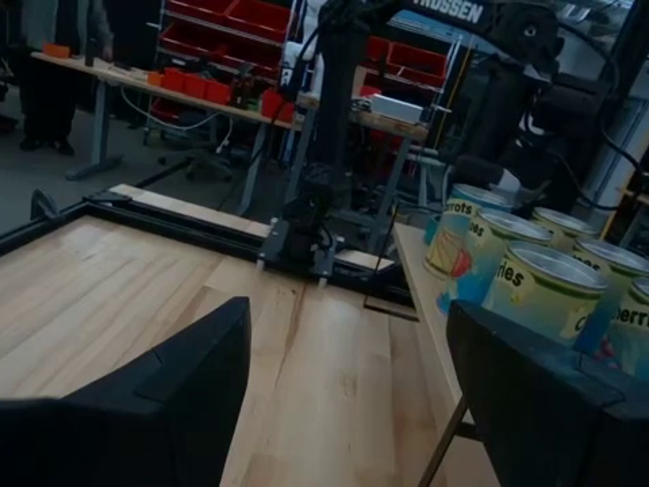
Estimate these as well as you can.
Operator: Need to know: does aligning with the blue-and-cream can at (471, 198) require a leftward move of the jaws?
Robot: No
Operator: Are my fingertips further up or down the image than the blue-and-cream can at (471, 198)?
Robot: Down
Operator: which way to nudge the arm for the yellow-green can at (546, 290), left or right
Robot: Right
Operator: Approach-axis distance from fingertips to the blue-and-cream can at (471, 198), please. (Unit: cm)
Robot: About 39.4 centimetres
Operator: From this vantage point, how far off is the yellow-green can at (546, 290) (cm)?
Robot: About 29.9 centimetres
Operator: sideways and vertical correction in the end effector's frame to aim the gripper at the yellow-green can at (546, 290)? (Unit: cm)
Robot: 14.5 centimetres right / 7.6 centimetres down
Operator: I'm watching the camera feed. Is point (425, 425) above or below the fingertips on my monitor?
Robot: Below
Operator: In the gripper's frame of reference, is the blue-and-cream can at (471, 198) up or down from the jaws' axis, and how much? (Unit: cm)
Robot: 6.5 centimetres down
